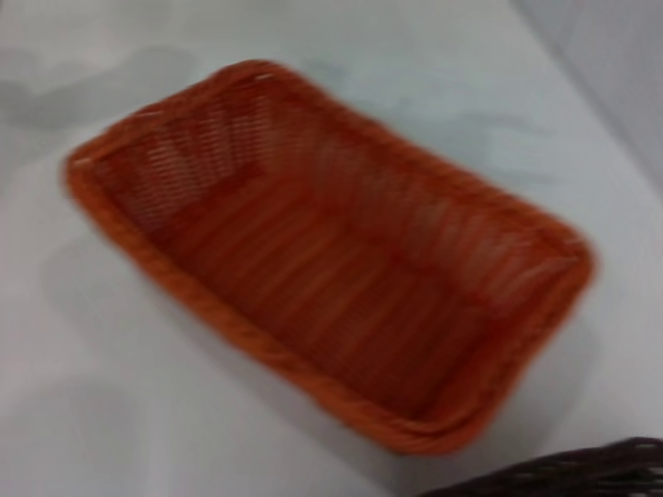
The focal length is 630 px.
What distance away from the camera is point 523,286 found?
1.368 feet

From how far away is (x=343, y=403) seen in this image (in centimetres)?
30.4

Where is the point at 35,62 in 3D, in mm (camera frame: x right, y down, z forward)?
(-282, -175, 589)

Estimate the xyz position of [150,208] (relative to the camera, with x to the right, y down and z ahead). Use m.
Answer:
(-0.134, -0.030, 0.449)

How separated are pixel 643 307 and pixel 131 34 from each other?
530 mm

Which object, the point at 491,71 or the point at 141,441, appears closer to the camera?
the point at 141,441

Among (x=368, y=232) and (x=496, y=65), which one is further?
(x=496, y=65)

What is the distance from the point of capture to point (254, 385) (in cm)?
39.6

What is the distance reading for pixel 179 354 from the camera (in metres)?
0.41

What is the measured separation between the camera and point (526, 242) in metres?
0.41

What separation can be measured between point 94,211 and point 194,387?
0.401 feet

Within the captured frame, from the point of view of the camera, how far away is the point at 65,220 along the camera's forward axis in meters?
0.47

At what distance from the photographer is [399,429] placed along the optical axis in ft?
0.97

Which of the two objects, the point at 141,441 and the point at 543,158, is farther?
the point at 543,158

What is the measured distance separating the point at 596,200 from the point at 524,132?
0.10 m

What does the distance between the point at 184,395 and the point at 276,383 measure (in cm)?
5.6

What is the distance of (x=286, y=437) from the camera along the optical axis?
0.38m

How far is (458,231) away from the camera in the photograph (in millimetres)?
431

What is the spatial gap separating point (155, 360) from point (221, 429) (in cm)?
6.4

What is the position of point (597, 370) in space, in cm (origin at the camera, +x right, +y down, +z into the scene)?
(17.5, 8.1, 42.9)

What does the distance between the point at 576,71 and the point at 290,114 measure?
346 millimetres
